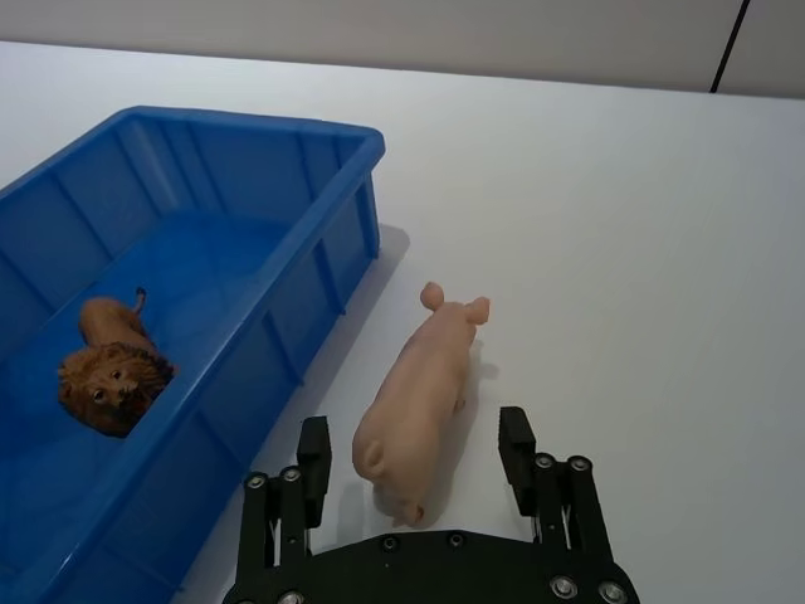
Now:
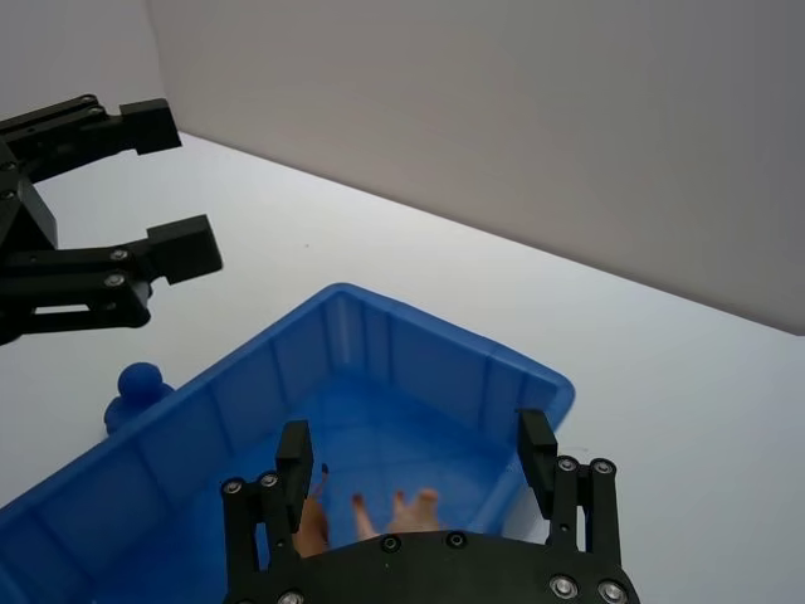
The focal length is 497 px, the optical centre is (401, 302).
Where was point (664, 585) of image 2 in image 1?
[510, 304]
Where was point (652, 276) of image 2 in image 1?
[486, 66]
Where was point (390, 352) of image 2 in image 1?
[209, 173]
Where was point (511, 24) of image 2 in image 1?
out of view
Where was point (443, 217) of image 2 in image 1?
[273, 64]
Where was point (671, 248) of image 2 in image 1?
[496, 27]
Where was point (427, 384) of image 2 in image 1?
[255, 195]
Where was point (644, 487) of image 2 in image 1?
[489, 236]
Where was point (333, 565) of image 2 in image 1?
on the gripper
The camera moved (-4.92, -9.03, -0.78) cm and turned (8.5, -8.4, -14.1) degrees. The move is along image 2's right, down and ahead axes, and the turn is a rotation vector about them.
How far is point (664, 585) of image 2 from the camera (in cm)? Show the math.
Match in image 1: (510, 304)
Lens distortion: small
Corrected for the turn = (510, 304) rotated by (-8.5, 8.4, 14.1) degrees = (578, 417)
Parallax in y = 417 - 585 = -168 px
Pixels from centre = 417 - 302 = 115 px
Depth = (focal length * move down - pixels from centre * move ahead) / parallax = (497 * (-9.03) - 115 * (-0.78)) / (-168) = (-4487.91 - (-89.7)) / (-168) = -4398.21 / (-168) = 26.2 cm
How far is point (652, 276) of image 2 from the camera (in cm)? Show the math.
Match in image 1: (486, 66)
Lens distortion: small
Corrected for the turn = (486, 66) rotated by (-8.5, 8.4, 14.1) degrees = (602, 178)
Parallax in y = 178 - 276 = -98 px
Pixels from centre = 178 - 302 = -124 px
Depth = (focal length * move down - pixels from centre * move ahead) / parallax = (497 * (-9.03) - (-124) * (-0.78)) / (-98) = (-4487.91 - 96.72) / (-98) = -4584.63 / (-98) = 46.8 cm
